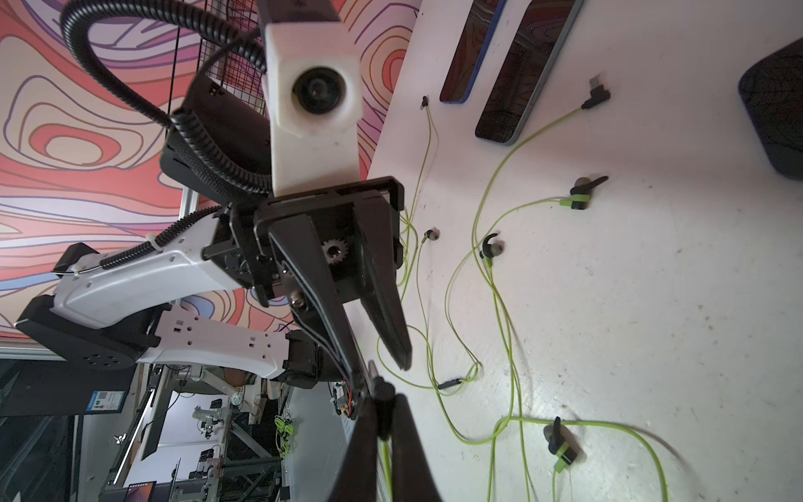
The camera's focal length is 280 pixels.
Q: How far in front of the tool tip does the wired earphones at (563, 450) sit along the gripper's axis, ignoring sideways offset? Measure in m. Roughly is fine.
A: About 0.06 metres
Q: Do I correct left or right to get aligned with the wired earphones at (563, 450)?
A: Right
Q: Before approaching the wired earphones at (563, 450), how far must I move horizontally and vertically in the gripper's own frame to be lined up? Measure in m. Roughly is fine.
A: 0.13 metres right / 0.13 metres down
